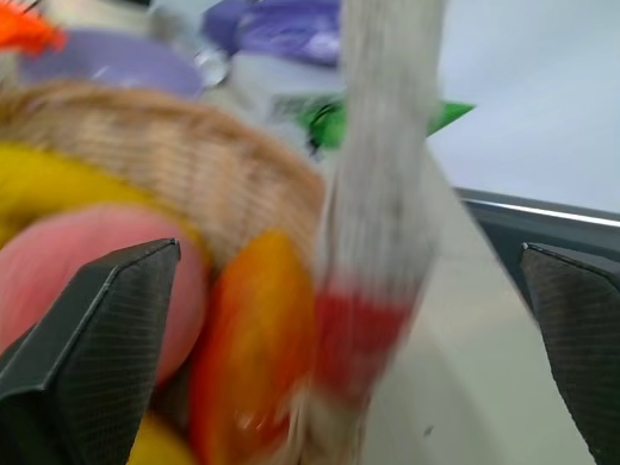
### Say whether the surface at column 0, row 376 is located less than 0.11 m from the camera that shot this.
yes

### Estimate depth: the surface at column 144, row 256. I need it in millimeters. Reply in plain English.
The distance from the camera to the surface at column 144, row 256 is 86 mm.

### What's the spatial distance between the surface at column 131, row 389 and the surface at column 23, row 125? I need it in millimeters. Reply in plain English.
The actual distance between the surface at column 131, row 389 and the surface at column 23, row 125 is close to 178 mm.

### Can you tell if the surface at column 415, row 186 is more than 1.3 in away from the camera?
yes

